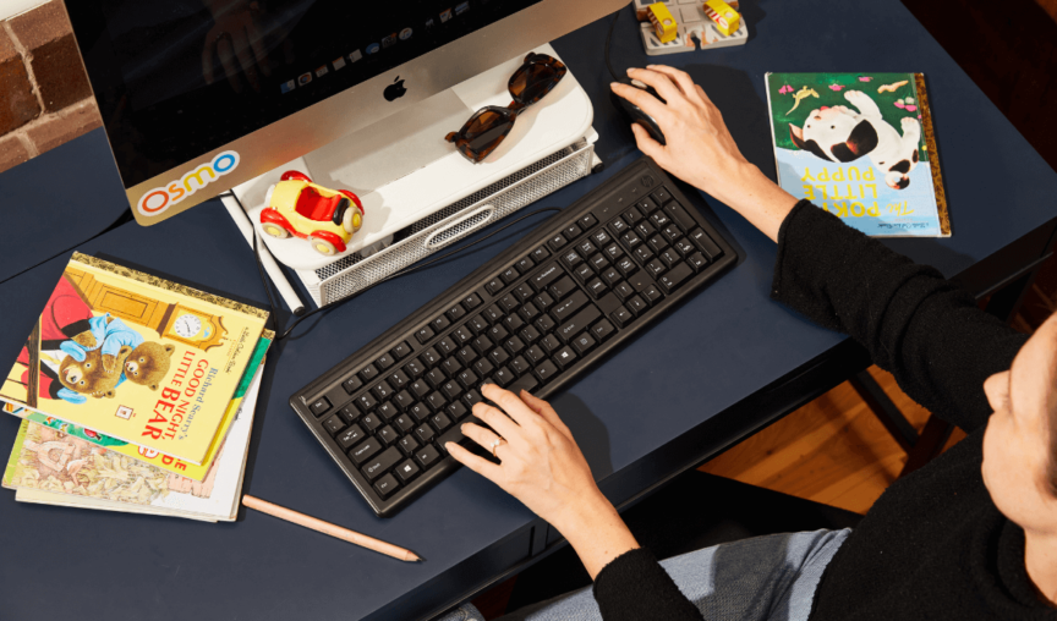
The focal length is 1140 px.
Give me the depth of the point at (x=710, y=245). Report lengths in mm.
I'd say 1102 mm.

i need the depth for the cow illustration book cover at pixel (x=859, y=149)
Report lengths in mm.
Estimated at 1161 mm.

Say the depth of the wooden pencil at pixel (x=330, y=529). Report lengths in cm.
I'd estimate 100.2 cm.

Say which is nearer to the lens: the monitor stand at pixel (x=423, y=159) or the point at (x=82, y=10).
The point at (x=82, y=10), I think.

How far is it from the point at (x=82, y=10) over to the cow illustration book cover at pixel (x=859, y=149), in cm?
Somewhere around 74.0 cm.

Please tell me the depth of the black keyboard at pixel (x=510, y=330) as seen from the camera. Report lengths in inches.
Depth: 41.9 in.

